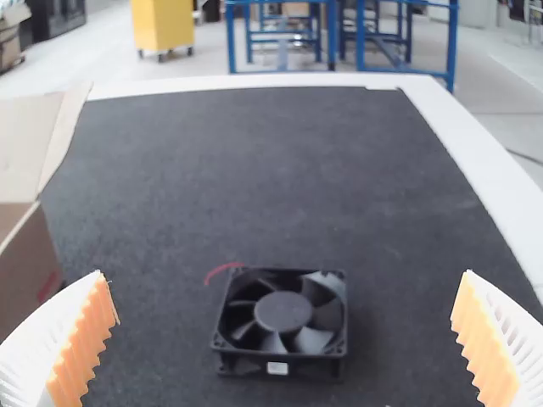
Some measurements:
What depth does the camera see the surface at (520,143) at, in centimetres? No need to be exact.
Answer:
Roughly 261 cm from the viewpoint.
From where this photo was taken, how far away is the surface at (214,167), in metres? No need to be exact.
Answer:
The depth is 0.62 m.
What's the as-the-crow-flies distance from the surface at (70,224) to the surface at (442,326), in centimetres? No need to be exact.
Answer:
Looks like 42 cm.
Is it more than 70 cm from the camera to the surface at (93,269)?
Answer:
no
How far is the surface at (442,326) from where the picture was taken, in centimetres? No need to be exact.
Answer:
35 cm from the camera.
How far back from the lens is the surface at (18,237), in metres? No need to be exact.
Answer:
Close to 0.33 m.
